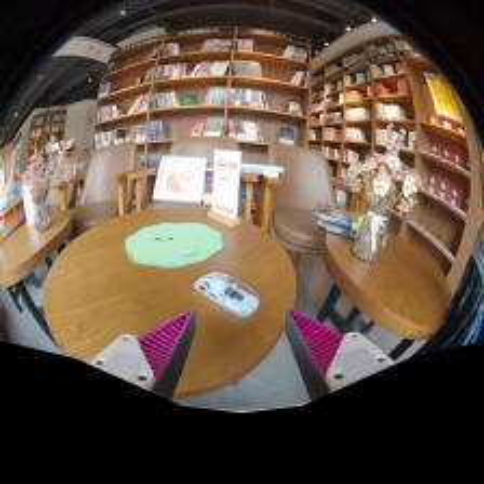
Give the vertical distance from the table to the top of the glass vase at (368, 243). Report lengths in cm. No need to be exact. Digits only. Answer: 14
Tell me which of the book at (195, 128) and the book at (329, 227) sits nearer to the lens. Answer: book at (329, 227)
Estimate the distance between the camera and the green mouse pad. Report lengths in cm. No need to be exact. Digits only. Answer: 42
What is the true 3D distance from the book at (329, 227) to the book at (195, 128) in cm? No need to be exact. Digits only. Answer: 203
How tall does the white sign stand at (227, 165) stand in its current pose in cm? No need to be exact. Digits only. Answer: 20
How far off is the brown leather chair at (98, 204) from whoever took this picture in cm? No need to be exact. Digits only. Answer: 96
